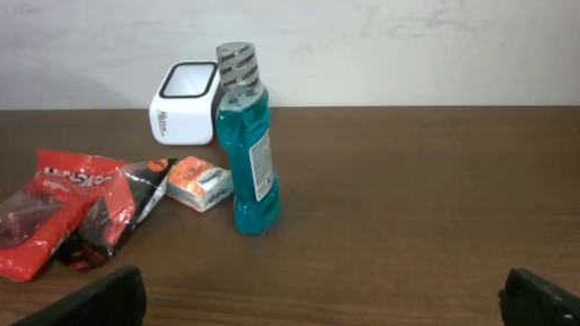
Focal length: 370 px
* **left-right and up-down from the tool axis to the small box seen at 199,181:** 13.2 centimetres left / 12.3 centimetres down
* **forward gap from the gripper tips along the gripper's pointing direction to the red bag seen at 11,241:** 19.2 centimetres
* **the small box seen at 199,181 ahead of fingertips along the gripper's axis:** 27.3 centimetres
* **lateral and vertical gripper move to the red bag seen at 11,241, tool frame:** 28.0 centimetres left / 14.0 centimetres down
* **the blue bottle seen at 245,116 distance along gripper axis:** 21.0 centimetres
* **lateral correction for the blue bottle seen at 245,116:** left
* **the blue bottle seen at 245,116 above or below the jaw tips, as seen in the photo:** above
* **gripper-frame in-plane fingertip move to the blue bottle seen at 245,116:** 6.2 centimetres left / 2.8 centimetres down
